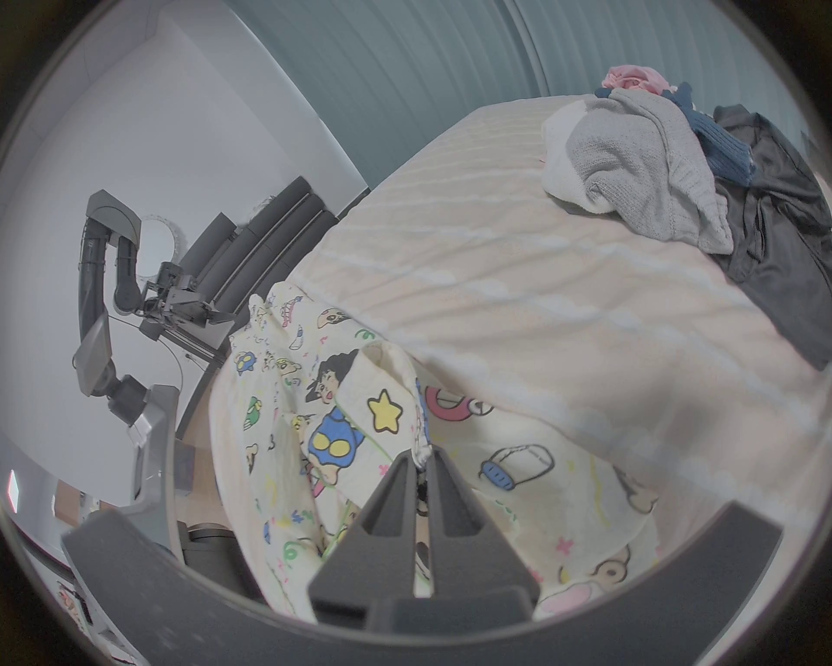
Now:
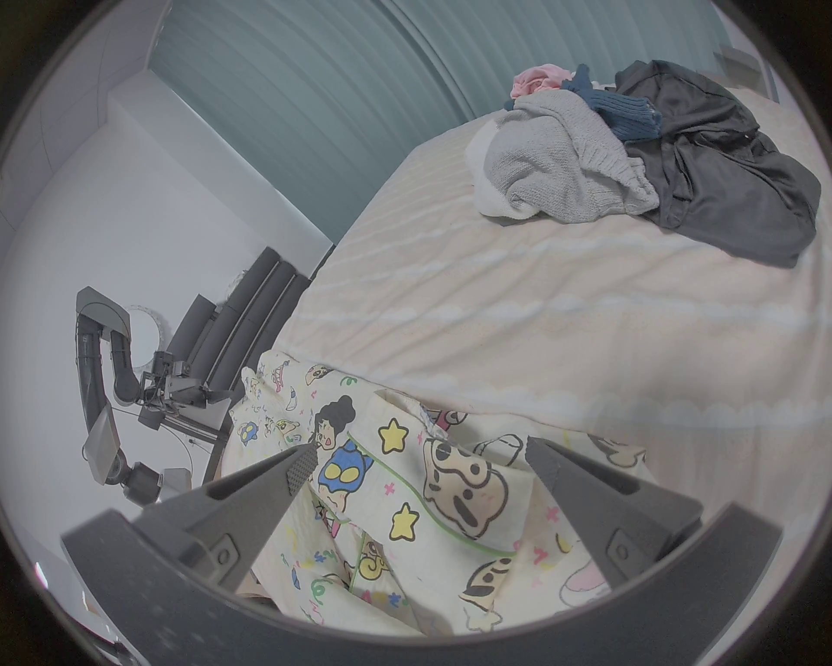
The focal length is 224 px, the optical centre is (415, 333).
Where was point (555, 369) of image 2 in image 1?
[597, 385]
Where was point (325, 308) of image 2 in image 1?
[351, 249]
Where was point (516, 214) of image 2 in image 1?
[588, 206]
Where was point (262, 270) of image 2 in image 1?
[290, 199]
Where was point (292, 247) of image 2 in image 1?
[325, 181]
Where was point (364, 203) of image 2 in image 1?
[410, 152]
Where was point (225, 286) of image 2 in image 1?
[249, 209]
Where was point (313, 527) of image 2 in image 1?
[296, 482]
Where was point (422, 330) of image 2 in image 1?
[458, 299]
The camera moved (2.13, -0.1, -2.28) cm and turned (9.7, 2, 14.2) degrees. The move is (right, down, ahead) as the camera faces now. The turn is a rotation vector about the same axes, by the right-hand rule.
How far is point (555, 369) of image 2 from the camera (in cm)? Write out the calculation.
Match in image 1: (597, 385)
Lens distortion: too large to triangulate
Depth by eye ≈ 13.7 cm
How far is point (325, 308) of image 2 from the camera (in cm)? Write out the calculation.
Match in image 1: (351, 249)
Lens distortion: small
Without the rotation = (351, 249) rotated by (-9.7, -2, -14.2) degrees = (332, 307)
Parallax in x = 332 - 325 = 7 px, too small to triangulate
Depth by eye ≈ 42.1 cm
